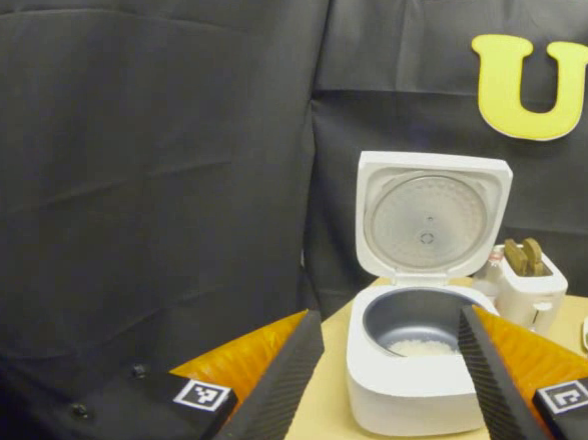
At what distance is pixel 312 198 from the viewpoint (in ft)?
3.727

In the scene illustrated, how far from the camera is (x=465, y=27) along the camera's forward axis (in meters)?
0.687

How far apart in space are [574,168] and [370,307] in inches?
27.46

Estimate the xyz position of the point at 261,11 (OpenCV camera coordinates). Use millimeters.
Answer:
(-153, -692, 779)

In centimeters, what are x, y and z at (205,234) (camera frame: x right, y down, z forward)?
(-24.2, 4.9, 85.0)

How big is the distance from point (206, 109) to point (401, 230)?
1.925ft

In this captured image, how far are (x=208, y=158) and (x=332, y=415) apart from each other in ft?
2.316

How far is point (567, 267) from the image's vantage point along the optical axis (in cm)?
67.7

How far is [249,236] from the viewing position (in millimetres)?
968

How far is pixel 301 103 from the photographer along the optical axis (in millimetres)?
1015

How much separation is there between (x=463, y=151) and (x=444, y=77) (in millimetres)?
265

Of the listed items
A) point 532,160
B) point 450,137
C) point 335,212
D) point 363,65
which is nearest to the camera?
point 532,160

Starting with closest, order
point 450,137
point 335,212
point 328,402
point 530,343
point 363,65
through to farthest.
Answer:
point 530,343
point 328,402
point 450,137
point 363,65
point 335,212

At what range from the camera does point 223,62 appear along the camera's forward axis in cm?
75.5

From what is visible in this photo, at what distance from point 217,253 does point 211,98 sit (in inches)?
18.41

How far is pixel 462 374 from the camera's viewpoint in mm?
308

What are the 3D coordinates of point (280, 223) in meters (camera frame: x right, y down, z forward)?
(-0.044, 0.014, 1.057)

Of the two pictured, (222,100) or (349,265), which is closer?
(222,100)

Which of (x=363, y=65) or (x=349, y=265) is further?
(x=349, y=265)

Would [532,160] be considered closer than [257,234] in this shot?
Yes

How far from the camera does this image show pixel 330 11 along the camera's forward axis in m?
0.957

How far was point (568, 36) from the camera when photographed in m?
0.491

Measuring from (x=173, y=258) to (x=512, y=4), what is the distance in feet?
4.129
